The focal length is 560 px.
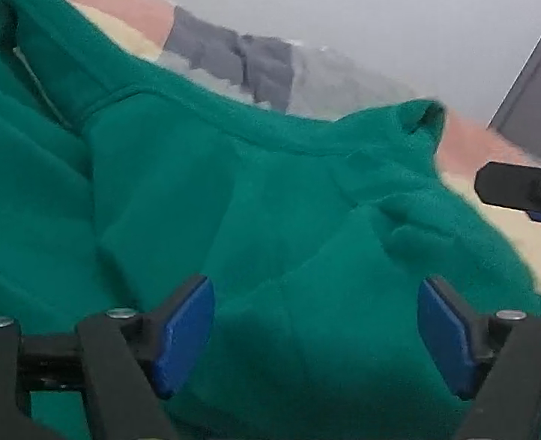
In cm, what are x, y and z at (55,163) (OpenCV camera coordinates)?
(-11.3, -2.7, 28.0)

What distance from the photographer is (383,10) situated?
1747mm

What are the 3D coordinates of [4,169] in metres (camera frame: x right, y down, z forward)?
(-0.134, -0.022, 0.260)

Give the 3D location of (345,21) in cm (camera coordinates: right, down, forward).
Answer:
(24.3, -65.1, 175.4)

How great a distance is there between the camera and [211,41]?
64.6cm

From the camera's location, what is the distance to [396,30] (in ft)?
5.899

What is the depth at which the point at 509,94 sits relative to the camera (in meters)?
2.017

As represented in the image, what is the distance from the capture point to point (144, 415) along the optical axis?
0.073 metres

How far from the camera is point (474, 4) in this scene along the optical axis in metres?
1.771

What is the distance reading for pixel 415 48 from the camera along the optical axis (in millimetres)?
1849

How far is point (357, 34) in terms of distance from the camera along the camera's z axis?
5.871 ft

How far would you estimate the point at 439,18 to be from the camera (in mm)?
1789
